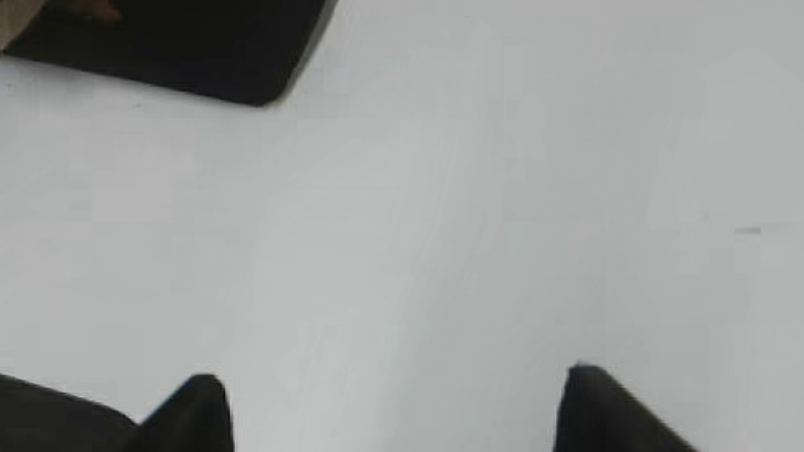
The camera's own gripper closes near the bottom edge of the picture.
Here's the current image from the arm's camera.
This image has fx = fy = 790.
Do you know how far the fingertips are from the black bag near (208, 10) in millimeters?
Answer: 274
